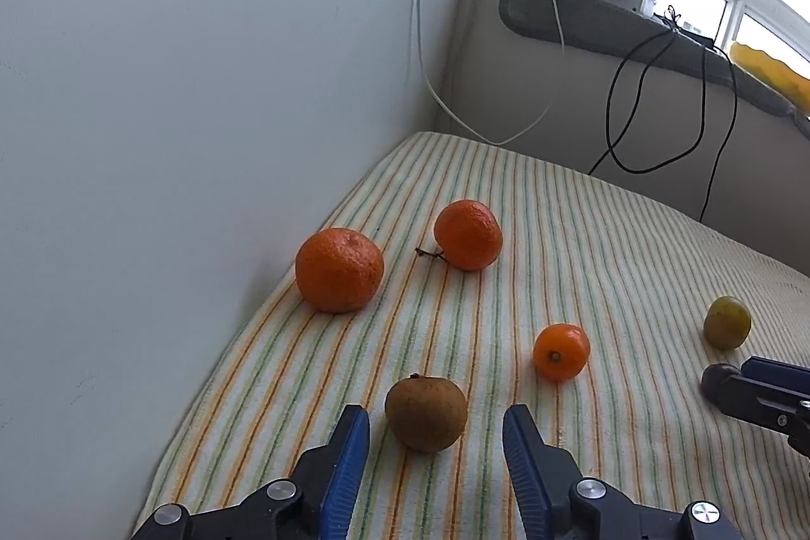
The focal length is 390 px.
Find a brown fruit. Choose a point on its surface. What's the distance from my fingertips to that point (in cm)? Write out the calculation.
Where the fingertips would meet: at (436, 415), depth ≈ 13.1 cm
Brown fruit: at (426, 412), depth ≈ 12.0 cm
Ahead = object depth − fingertip depth = 12.0 − 13.1 = -1.1 cm
Right of the fingertips ≈ -0.3 cm
Down from the fingertips ≈ -0.4 cm
Total distance = √(ahead² + right² + down²) = √((-1.1)² + (-0.3)² + (-0.4)²) = 1.2 cm
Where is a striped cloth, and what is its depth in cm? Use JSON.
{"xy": [604, 286], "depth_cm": 22.1}
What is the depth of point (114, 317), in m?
0.08
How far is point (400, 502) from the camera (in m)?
0.11
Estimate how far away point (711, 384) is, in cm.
16.6
